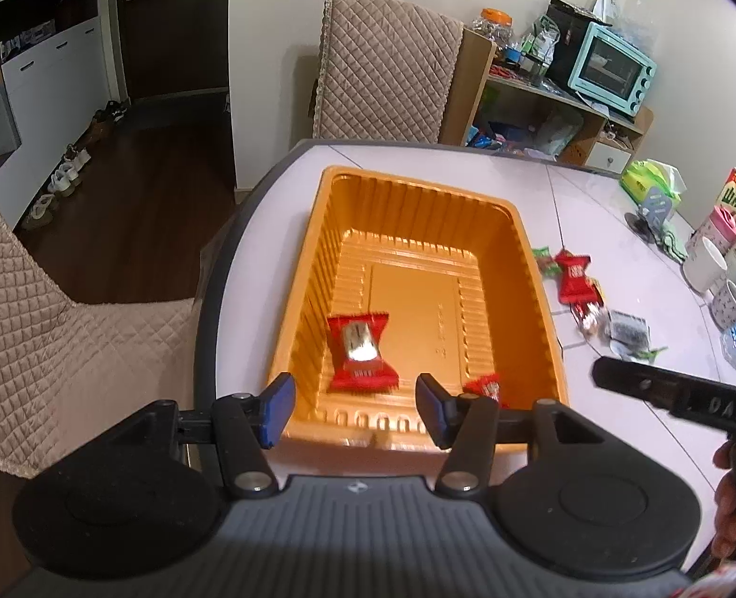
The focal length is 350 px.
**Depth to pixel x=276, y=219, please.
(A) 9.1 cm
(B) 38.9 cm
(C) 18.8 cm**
(B)

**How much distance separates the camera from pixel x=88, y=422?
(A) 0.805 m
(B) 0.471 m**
(B)

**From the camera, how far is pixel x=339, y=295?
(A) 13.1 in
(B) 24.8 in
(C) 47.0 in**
(A)

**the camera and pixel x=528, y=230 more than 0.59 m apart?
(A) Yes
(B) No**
(B)

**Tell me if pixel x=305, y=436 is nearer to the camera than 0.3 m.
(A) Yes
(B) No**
(A)

